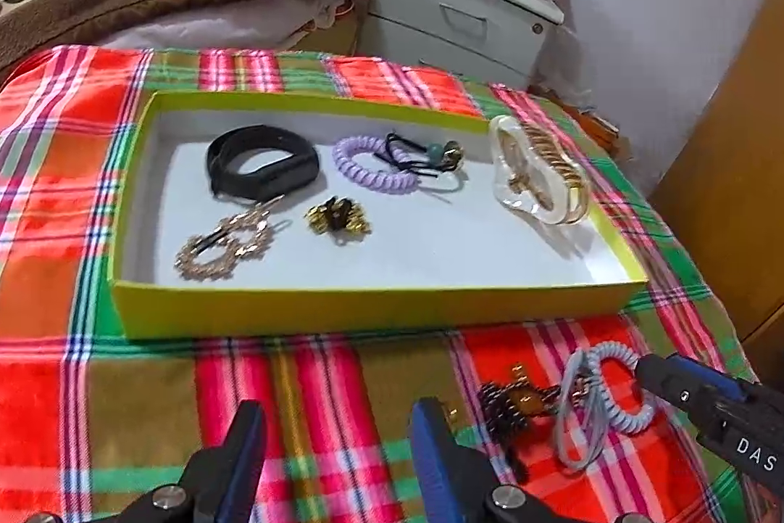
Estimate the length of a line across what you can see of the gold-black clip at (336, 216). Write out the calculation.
True size: about 3.2 cm
Endpoints: (306, 214), (366, 219)
Size in pixels = sqrt((366 - 306)^2 + (219 - 214)^2) = 60 px
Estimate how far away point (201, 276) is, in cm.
18.8
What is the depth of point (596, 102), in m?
1.11
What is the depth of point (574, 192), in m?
0.24
